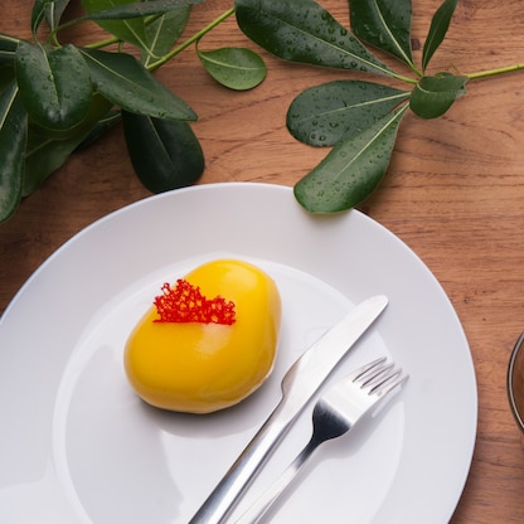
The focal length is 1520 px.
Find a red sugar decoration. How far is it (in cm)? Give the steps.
Location: (192, 305)
Endpoints: (154, 299), (234, 314)
Size in the image = sqrt((234 - 154)^2 + (314 - 299)^2) = 81 px
Actual size: about 3.8 cm
Distance from the camera = focal length * actual size / size in the image = 1520 * 3.8 / 81 = 71.3 cm
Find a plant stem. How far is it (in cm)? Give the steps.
Location: (192, 39)
Endpoints: (149, 69), (234, 9)
Size in the image = sqrt((234 - 149)^2 + (69 - 9)^2) = 104 px
Actual size: about 5.5 cm
Distance from the camera = focal length * actual size / size in the image = 1520 * 5.5 / 104 = 80.4 cm
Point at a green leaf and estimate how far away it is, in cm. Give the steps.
Location: (339, 110)
Endpoints: (287, 125), (408, 92)
Size in the image = sqrt((408 - 287)^2 + (125 - 92)^2) = 125 px
Actual size: about 6.4 cm
Distance from the camera = focal length * actual size / size in the image = 1520 * 6.4 / 125 = 77.8 cm
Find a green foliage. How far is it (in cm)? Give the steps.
Location: (234, 67)
Endpoints: (198, 54), (265, 74)
Size in the image = sqrt((265 - 198)^2 + (74 - 54)^2) = 70 px
Actual size: about 3.6 cm
Distance from the camera = focal length * actual size / size in the image = 1520 * 3.6 / 70 = 78.2 cm
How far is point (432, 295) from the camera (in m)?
0.734
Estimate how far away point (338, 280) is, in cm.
75.6
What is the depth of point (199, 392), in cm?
71.0
